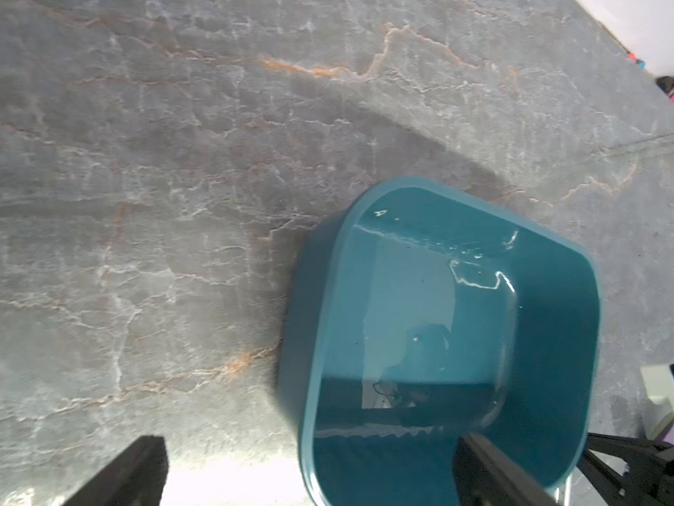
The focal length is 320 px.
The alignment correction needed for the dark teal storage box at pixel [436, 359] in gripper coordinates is 10.8 cm to the right and 8.9 cm down.
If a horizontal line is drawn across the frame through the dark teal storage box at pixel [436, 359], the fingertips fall below it.
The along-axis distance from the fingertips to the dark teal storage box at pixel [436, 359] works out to 13.9 cm.
